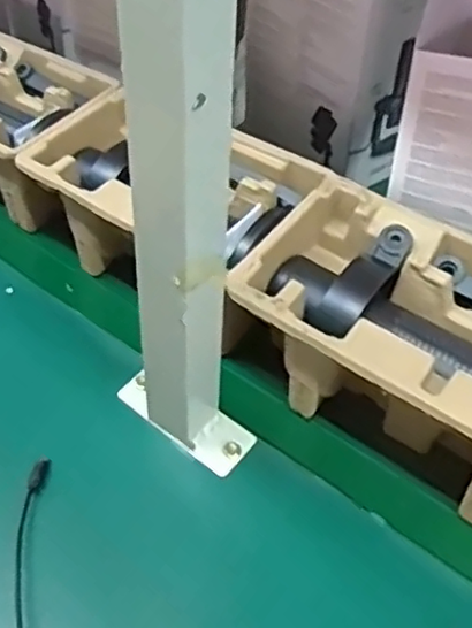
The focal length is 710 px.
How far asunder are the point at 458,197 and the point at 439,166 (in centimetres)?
2.9

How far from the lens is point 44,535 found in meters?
0.472

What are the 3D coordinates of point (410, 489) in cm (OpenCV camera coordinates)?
(11.6, 11.7, 53.8)

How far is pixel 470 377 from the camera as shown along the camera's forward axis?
0.439 meters

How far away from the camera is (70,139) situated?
0.587m

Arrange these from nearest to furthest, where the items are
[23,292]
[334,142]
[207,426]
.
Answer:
[207,426] → [23,292] → [334,142]

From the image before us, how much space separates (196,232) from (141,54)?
4.16 inches

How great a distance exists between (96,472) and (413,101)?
0.332 meters

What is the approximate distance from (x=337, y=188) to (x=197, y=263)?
19.4 cm

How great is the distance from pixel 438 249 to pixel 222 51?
268 mm

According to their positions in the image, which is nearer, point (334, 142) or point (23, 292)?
point (23, 292)

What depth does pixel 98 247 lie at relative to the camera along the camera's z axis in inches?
23.09

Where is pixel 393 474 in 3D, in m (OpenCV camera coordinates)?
(0.105, 0.107, 0.538)

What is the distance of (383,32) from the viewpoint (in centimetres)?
57.4

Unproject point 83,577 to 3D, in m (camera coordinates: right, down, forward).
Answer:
(-0.098, 0.163, 0.465)

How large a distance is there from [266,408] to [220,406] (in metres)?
0.034

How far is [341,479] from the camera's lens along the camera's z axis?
0.535m

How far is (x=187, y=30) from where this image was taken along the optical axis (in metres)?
0.277

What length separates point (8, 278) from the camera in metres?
0.593

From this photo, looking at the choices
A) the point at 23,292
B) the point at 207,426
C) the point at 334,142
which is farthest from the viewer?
the point at 334,142

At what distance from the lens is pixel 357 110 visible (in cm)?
62.4

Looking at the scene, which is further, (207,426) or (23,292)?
(23,292)
